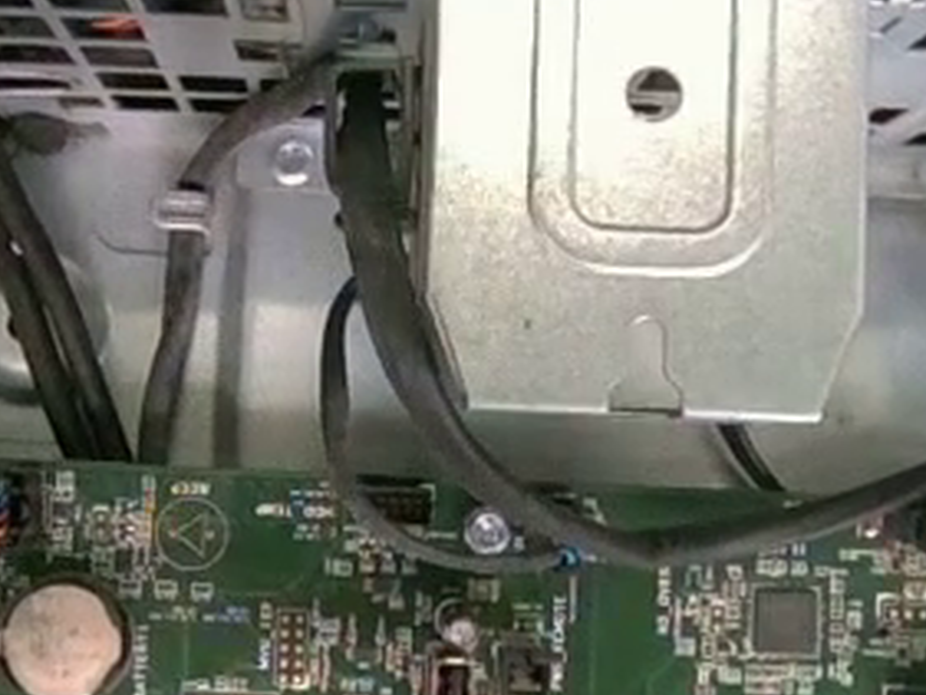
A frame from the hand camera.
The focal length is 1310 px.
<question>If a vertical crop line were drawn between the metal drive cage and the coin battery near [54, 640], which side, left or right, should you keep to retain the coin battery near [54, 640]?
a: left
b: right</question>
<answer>a</answer>
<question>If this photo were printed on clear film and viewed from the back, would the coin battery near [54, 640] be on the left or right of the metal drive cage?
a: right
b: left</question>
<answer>a</answer>
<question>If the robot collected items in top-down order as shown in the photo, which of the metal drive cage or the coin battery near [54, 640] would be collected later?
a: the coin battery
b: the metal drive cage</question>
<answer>a</answer>
